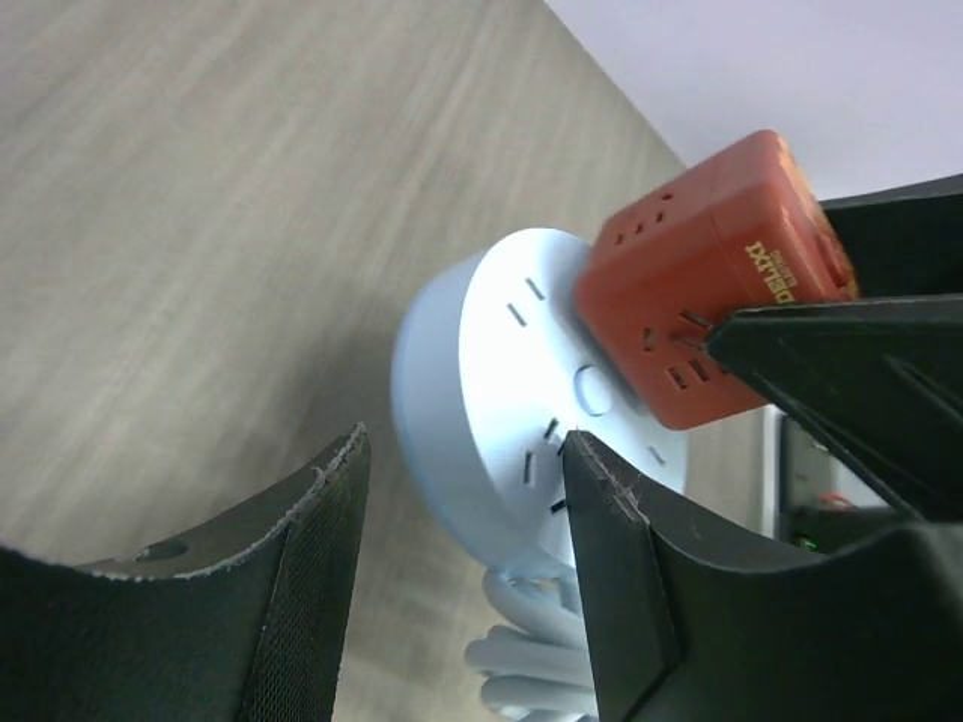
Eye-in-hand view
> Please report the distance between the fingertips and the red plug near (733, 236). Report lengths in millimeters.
77 mm
